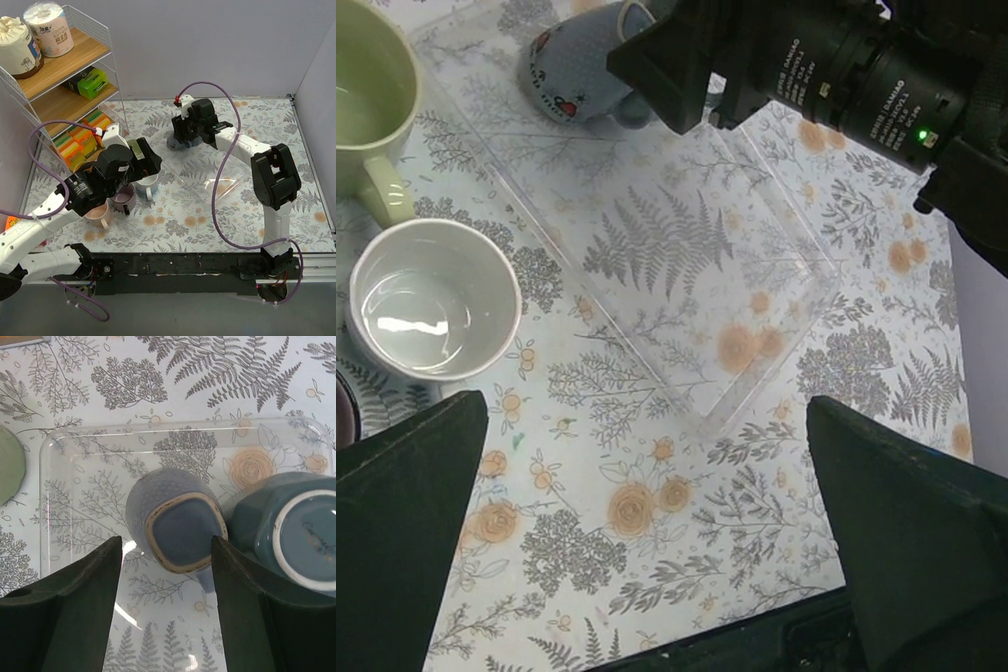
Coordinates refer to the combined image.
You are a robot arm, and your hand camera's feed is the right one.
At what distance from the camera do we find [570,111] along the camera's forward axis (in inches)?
16.40

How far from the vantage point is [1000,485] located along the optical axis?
0.088 metres

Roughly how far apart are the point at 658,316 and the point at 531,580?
0.224 metres

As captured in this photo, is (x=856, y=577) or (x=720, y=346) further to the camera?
(x=720, y=346)

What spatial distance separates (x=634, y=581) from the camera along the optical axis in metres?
0.422

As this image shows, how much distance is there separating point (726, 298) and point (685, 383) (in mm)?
90

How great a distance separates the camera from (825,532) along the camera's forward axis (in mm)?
541

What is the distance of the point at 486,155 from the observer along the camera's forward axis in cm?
39.9

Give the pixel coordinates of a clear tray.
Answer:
(689, 266)

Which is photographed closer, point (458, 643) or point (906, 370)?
point (458, 643)

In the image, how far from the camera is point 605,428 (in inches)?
16.74

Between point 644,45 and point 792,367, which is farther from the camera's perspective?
point 792,367

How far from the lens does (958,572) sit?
0.257ft

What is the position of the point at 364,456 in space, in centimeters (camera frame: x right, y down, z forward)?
(-5.4, 2.1, 9.4)

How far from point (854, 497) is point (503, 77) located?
41.1 cm

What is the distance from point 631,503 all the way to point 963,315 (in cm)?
54.6

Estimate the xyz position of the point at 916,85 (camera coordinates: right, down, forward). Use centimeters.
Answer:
(11.4, -11.7, 26.0)

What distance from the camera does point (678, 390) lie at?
0.467 m
